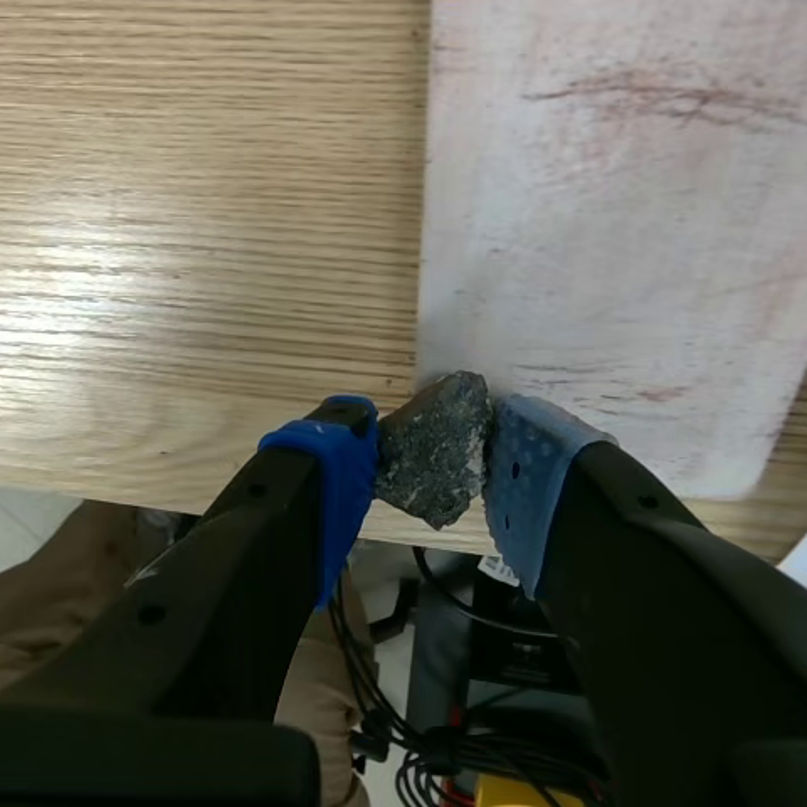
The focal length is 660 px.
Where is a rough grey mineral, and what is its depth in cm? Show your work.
Location: (431, 456)
Edge pixels: (378, 442), (482, 453)
Size in the image = √((482 - 378)² + (453 - 442)²) = 105 px
Actual size ≈ 2.2 cm
Distance = focal length × actual size / size in the image = 660 × 2.2 / 105 = 13.8 cm
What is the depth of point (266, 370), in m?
0.140
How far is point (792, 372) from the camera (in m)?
0.109
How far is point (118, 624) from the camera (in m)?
0.077
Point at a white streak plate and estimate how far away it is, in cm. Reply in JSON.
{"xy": [621, 236], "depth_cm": 10.2}
